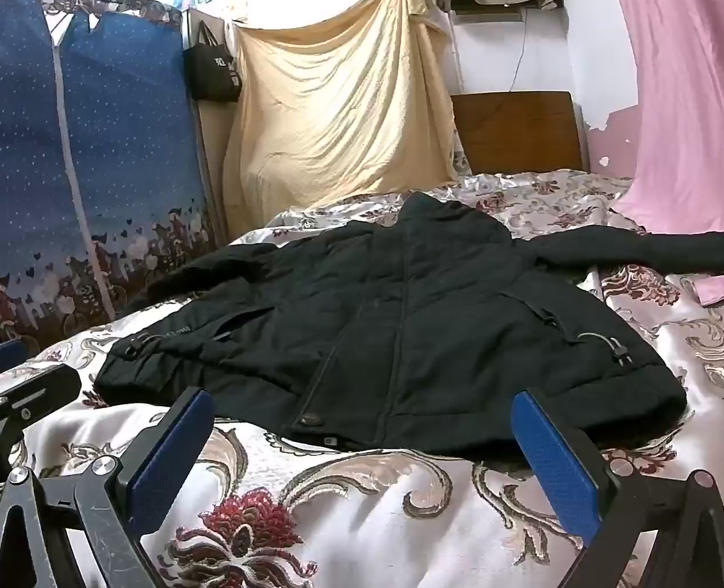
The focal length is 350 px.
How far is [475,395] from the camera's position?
22.5 cm

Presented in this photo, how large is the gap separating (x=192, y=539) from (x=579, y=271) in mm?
551

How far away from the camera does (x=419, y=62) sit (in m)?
1.641

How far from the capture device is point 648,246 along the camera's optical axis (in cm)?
43.1

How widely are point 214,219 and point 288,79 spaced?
0.916 meters

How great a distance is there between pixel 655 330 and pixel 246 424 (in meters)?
0.366

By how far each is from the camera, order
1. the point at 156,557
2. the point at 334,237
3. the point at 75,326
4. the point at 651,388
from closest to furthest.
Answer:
1. the point at 156,557
2. the point at 651,388
3. the point at 334,237
4. the point at 75,326

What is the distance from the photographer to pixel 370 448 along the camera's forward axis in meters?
0.184

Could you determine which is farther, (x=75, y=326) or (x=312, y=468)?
(x=75, y=326)

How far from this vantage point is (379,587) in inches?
3.77

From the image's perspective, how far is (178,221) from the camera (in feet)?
4.208

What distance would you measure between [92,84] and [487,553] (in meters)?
1.538

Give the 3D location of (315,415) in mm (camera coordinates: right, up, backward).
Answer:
(-29, -77, -216)

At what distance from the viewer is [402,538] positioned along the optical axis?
0.111 m

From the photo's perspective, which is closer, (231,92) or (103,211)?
(103,211)

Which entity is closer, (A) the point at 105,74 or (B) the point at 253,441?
(B) the point at 253,441

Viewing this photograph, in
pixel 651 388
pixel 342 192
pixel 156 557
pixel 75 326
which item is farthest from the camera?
pixel 342 192

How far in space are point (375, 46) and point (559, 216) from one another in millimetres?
1451

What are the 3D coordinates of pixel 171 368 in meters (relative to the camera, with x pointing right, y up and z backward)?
(-0.153, -0.060, -0.251)

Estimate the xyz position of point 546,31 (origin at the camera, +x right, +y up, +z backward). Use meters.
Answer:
(1.067, 1.528, -1.428)

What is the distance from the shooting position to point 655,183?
659 mm

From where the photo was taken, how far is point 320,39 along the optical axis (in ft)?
5.521

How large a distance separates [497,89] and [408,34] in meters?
0.591
